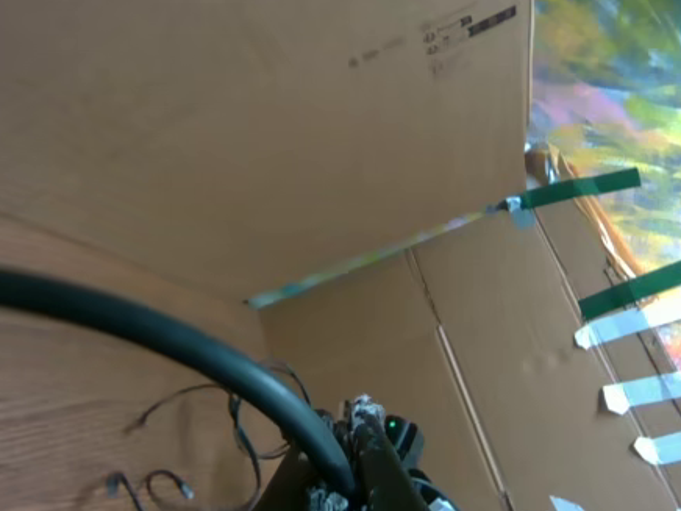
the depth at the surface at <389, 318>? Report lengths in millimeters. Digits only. 1255
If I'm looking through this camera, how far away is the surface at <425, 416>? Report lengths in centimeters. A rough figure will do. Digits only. 117
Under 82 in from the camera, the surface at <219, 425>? yes
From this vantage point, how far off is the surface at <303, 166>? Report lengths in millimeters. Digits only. 828
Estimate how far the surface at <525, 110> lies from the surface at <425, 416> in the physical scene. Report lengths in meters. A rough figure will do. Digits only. 0.70
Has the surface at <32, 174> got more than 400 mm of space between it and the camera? yes
